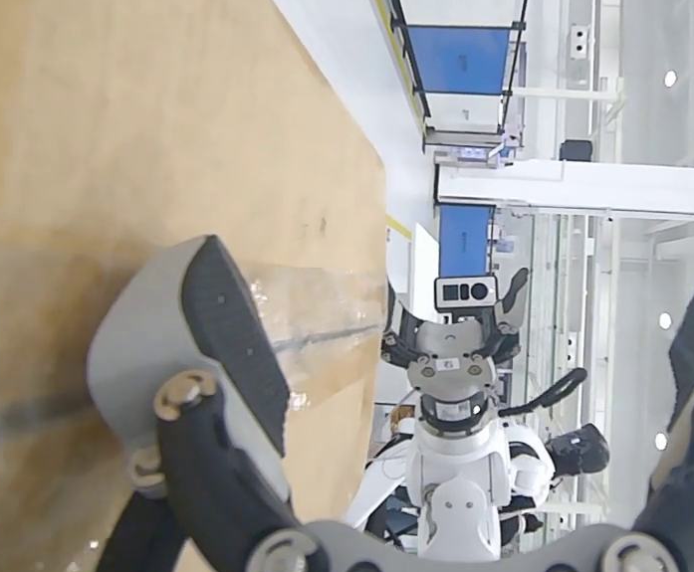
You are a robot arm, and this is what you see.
- Quick one: depth of the surface at (259, 340), in m? Round it. Digits only.
= 0.1
- Measure the surface at (482, 219) to the surface at (642, 254), straight line. Give it in m. Round it. Digits only.
= 2.2
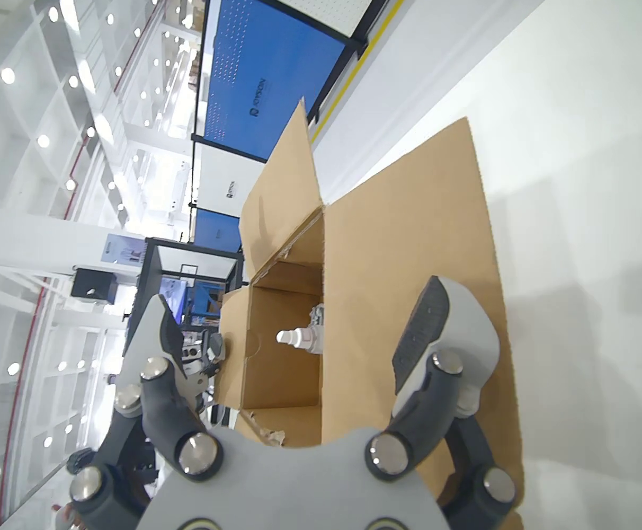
- Quick one: depth of the surface at (30, 108), in m? Round it. Digits only.
= 3.1
- Measure the surface at (30, 108) to the surface at (28, 404), straight line. Give it in m. Round it. Digits only.
= 4.4
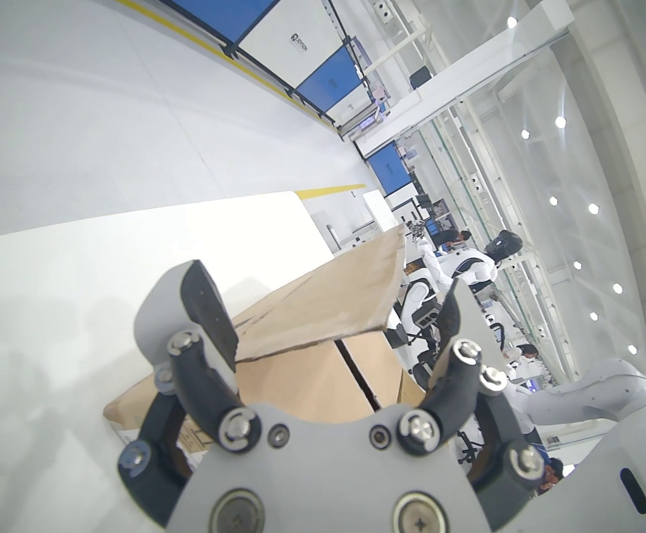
- Quick one: depth of the surface at (96, 72), in m? Round it. Digits only.
= 1.1
- Measure the surface at (186, 136) to the surface at (140, 518), straight line. Give it in m. Round it. Digits only.
= 1.8
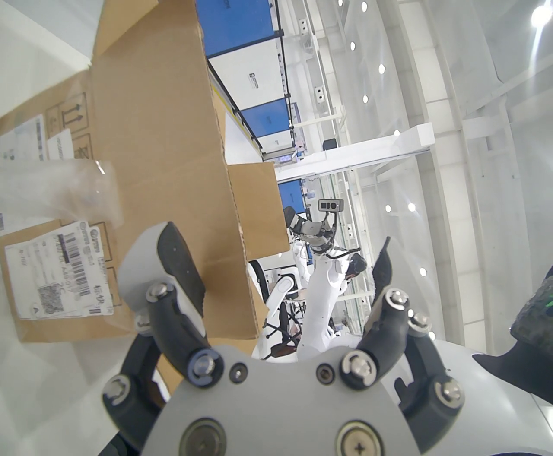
- Quick one: depth of the surface at (314, 91), in m? Round it. Digits only.
= 5.4
- Measure the surface at (180, 131) to the surface at (354, 66), straight line. Give it in m. Round it. Digits only.
= 7.4
